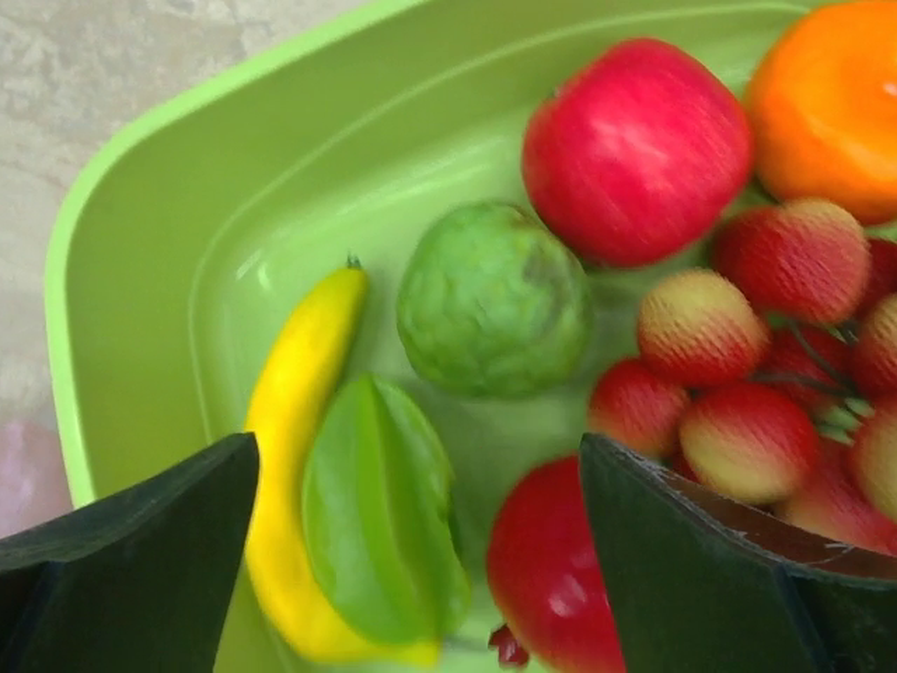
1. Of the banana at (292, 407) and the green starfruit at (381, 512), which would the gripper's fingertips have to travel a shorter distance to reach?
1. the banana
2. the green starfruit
2
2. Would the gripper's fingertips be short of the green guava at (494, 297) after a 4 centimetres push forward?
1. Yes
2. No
1
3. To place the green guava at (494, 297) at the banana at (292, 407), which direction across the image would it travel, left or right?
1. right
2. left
2
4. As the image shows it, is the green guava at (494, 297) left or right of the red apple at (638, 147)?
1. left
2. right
1
